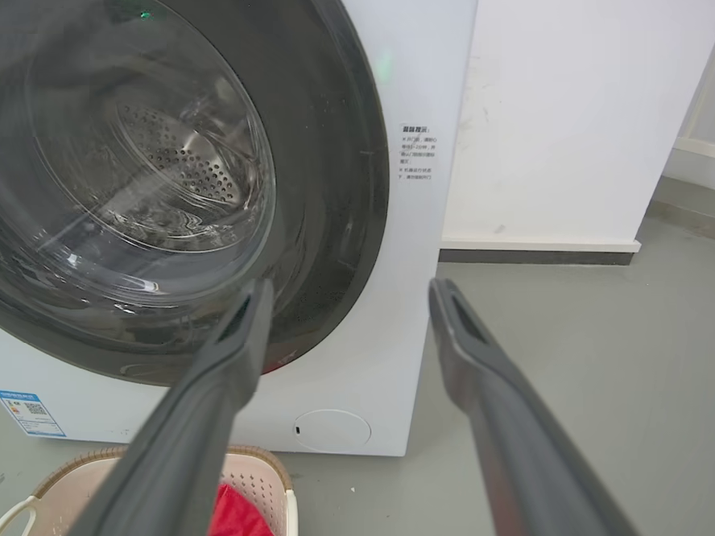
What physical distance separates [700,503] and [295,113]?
0.771 m

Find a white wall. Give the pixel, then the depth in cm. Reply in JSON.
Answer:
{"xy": [588, 103], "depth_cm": 86.4}

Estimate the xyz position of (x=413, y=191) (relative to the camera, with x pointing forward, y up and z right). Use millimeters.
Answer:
(363, 70, 50)

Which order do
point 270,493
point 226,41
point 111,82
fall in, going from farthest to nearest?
1. point 270,493
2. point 111,82
3. point 226,41

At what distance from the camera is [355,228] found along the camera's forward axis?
1.100 feet

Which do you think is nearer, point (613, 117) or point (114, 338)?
point (114, 338)

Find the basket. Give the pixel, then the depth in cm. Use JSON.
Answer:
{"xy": [73, 486], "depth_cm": 46.4}

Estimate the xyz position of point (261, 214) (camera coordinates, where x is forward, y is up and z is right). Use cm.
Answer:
(38.7, 5.3, -9.5)

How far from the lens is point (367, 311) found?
1.463ft

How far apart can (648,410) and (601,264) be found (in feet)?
1.608

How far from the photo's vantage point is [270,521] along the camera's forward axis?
1.660 ft

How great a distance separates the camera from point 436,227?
0.382 m

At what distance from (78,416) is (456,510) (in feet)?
1.898

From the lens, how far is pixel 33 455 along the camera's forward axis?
627mm

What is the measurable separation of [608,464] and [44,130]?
870 millimetres

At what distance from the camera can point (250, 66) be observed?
0.936 ft

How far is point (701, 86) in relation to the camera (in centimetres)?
118.2

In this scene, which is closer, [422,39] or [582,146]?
[422,39]

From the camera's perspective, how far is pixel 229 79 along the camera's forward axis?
328 mm
